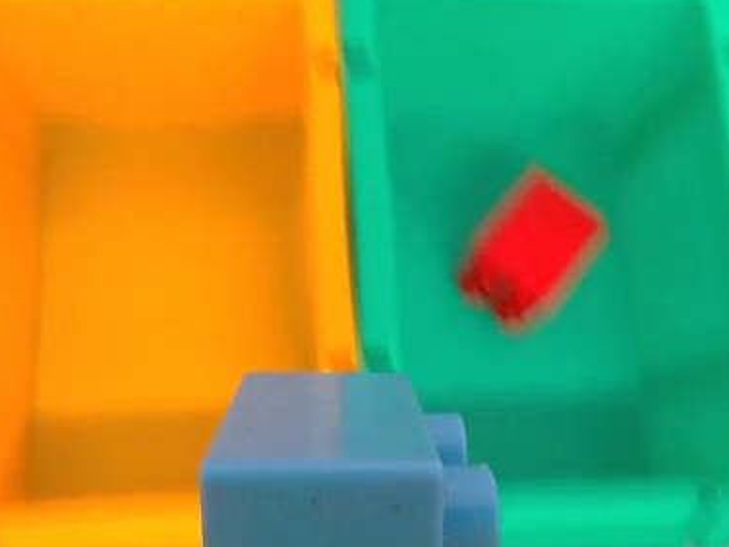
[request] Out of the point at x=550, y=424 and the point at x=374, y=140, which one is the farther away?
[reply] the point at x=550, y=424
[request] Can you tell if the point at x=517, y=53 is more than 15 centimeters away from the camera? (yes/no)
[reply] yes
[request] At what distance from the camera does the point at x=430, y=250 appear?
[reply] approx. 28.9 centimeters
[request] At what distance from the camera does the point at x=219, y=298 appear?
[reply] approx. 27.8 centimeters
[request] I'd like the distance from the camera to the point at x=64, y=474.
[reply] approx. 25.5 centimeters
